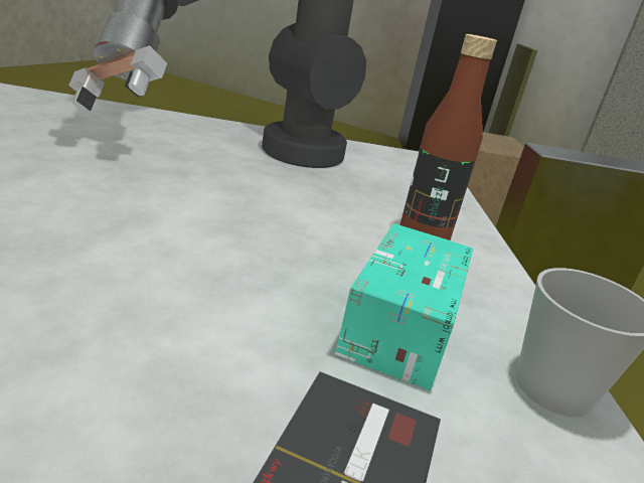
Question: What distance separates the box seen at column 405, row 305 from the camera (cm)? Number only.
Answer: 36.7

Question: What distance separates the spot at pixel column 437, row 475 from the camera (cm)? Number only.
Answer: 32.0

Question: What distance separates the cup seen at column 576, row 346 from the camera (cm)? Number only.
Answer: 35.5

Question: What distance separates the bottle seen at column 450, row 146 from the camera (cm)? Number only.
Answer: 52.1

